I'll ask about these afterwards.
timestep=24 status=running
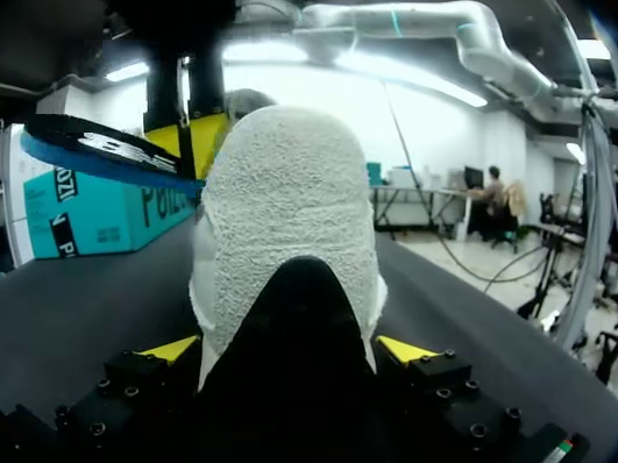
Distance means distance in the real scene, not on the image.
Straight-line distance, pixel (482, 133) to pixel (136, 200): 5.229m.
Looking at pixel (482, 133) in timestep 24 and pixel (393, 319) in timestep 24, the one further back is pixel (482, 133) in timestep 24.
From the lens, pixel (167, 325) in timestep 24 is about 0.145m away.
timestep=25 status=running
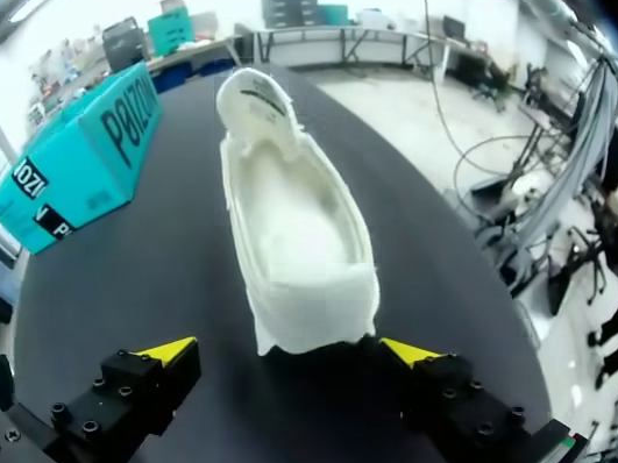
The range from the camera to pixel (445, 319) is 0.189m.
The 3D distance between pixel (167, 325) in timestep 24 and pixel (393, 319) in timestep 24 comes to 0.164m.
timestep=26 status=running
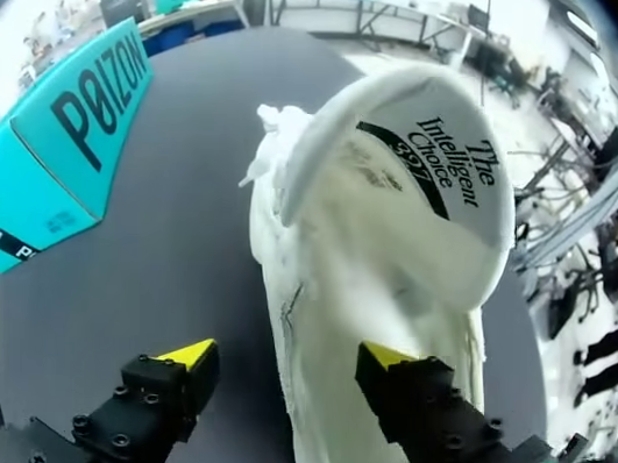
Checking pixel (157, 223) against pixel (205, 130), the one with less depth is pixel (157, 223).
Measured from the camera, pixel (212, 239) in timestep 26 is 0.189m away.
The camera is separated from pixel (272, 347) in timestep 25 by 0.181m.
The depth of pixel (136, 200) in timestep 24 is 0.312m.
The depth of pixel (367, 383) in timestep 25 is 0.161m.
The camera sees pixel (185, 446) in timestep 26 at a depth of 0.107m.
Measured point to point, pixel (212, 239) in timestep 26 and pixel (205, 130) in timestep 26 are 0.151m apart.
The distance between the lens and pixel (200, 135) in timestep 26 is 0.254m.
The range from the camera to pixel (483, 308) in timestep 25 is 0.191m.
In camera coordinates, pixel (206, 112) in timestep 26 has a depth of 0.279m.
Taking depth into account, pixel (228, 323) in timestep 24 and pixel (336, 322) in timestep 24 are 0.039m apart.
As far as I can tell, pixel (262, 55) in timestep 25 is 2.330m from the camera.
